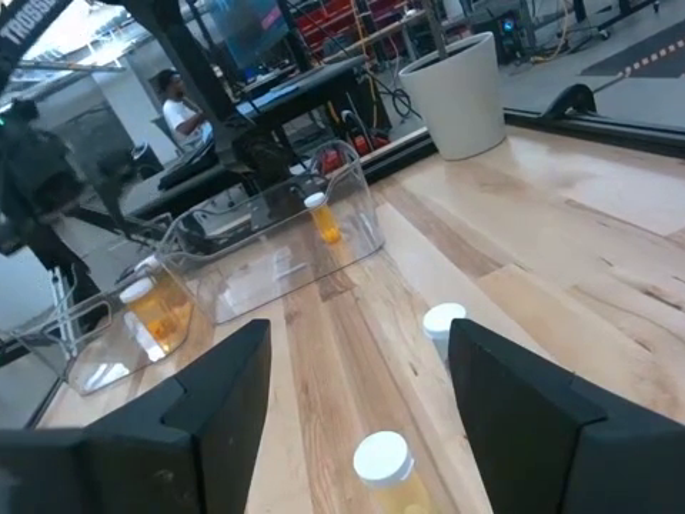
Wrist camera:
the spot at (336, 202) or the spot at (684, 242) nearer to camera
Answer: the spot at (684, 242)
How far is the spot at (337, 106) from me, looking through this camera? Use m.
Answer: 1.595 metres
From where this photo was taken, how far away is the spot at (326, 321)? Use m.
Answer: 0.471 metres
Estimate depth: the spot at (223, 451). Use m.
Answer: 0.071 metres
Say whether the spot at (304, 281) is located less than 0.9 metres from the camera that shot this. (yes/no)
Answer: yes
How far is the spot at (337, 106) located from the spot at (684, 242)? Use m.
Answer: 1.357 metres
